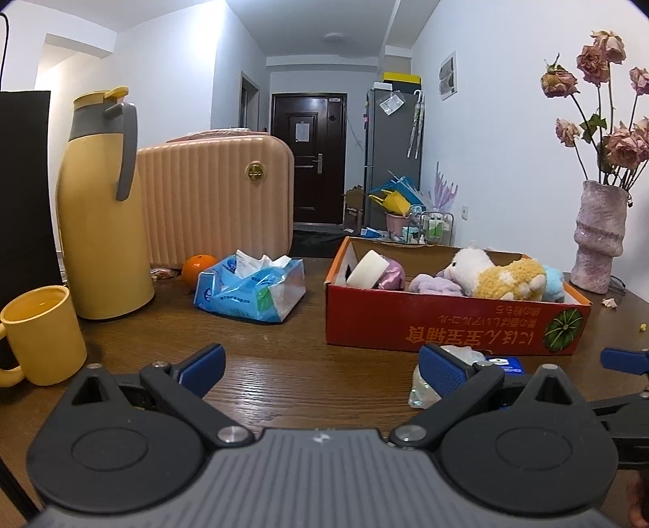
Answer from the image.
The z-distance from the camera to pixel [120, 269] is thirty-four centimetres.
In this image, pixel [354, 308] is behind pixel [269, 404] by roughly seven centimetres.
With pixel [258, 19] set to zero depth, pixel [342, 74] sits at one hundred forty-six centimetres.
